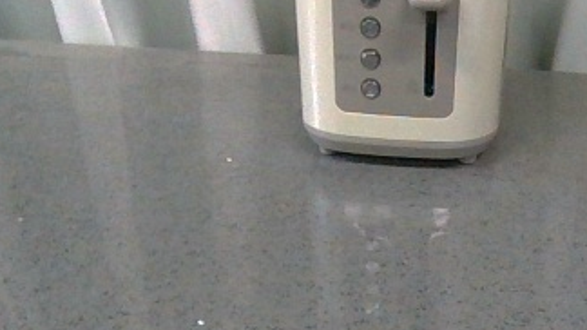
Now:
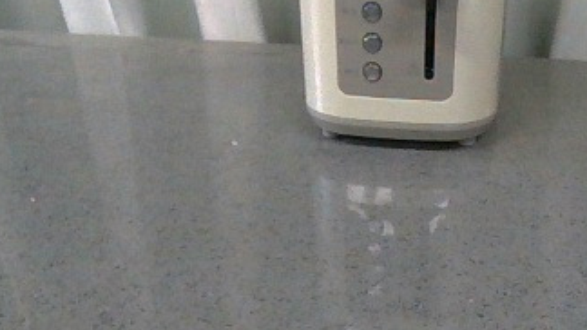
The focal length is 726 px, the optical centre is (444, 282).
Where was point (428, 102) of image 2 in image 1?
[428, 119]
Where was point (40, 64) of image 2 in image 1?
[33, 75]
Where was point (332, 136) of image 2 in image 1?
[330, 153]
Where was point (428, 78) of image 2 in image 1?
[428, 95]
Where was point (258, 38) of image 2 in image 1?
[255, 49]
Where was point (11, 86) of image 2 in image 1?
[3, 98]
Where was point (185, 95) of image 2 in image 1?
[180, 108]
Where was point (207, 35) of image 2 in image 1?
[203, 45]
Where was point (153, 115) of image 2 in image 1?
[146, 129]
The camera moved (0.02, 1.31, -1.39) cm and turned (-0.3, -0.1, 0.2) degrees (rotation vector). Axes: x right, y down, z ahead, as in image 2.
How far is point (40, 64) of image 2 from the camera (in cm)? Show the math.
Match in image 1: (33, 75)
Lens distortion: small
With the camera's turn undone = (33, 75) rotated by (0.3, 0.1, -0.2) degrees = (33, 73)
Shift in y = 73 - 64 = 9 px, too small to triangulate
Depth ≈ 73.0 cm
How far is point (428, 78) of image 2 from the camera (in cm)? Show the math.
Match in image 1: (428, 95)
Lens distortion: small
With the camera's turn undone = (428, 95) rotated by (0.3, 0.1, -0.2) degrees = (429, 91)
Shift in y = 91 - 78 = 13 px
Pixels from centre = 91 - 282 = -191 px
Depth = (focal length · move down - pixels from centre · move ahead) / shift = (726 · 1.31 - (-191) · (-1.39)) / 13 = (951.06 - 265.49) / 13 = 685.57 / 13 = 52.7 cm
